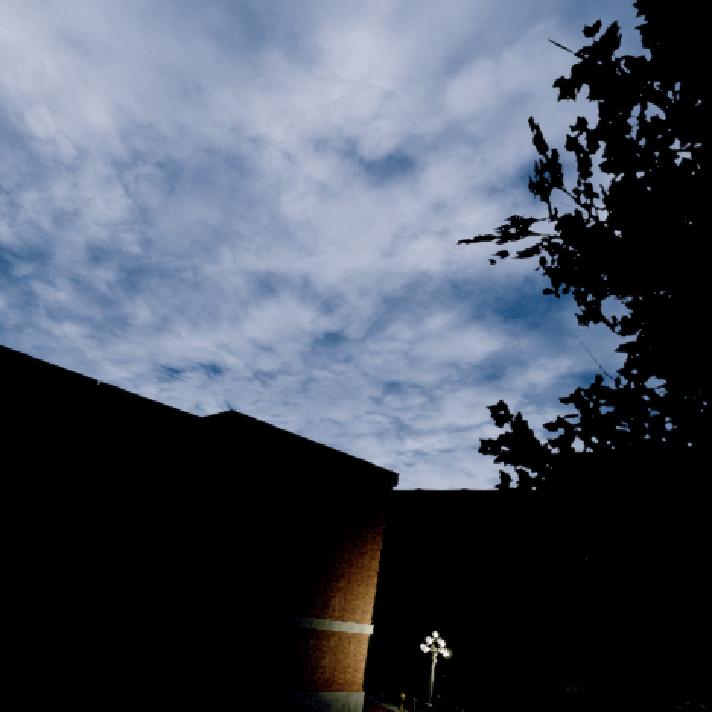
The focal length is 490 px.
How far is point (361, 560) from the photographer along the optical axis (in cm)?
2179

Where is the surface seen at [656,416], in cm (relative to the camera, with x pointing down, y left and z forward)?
(24, -121, 200)

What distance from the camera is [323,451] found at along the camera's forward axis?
69.8ft

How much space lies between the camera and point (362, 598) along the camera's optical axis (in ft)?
70.2

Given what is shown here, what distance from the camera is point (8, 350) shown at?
45.7 feet

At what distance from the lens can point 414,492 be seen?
146 ft

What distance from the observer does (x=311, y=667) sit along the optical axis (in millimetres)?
18951

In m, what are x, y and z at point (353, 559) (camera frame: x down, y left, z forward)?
(9.16, 0.10, 21.52)

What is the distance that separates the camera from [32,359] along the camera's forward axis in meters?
14.3

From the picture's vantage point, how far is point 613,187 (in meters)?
3.60

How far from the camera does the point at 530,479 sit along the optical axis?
284 cm

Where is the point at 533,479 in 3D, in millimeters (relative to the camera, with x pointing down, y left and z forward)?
(721, -1025, 2824)
